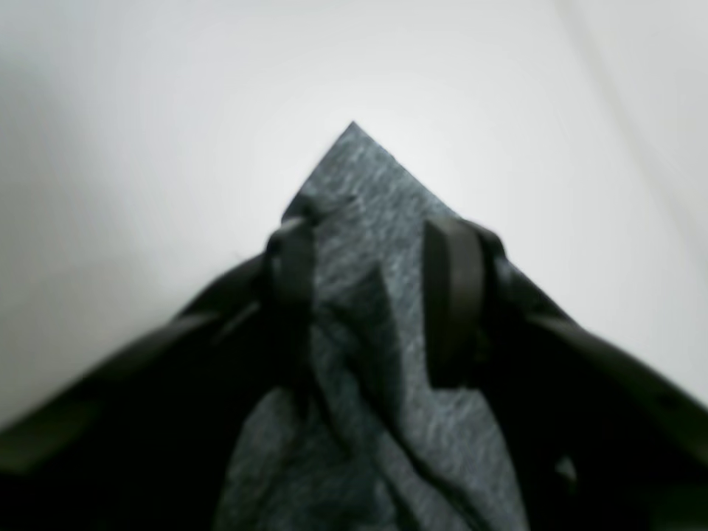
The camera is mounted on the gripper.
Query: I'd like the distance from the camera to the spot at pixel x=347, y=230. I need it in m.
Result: Around 0.138 meters.
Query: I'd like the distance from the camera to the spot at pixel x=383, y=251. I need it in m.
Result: Around 0.146 meters.
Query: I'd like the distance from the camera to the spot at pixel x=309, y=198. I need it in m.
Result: Around 0.145 meters.
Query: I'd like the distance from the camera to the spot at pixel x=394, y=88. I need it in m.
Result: Around 0.164 meters.
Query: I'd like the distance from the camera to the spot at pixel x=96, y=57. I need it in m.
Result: Around 0.137 meters.
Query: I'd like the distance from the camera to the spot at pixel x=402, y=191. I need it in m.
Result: Around 0.153 meters.
